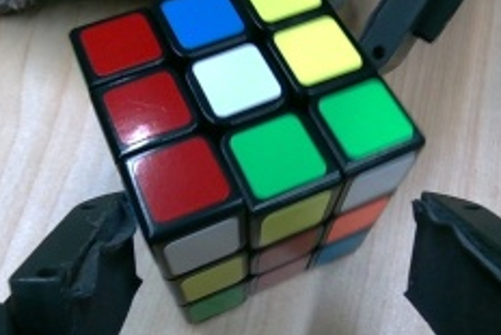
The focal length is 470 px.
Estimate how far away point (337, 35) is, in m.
0.090
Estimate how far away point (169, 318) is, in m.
0.134
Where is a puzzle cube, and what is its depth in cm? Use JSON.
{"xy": [266, 139], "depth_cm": 8.2}
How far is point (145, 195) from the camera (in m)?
0.077
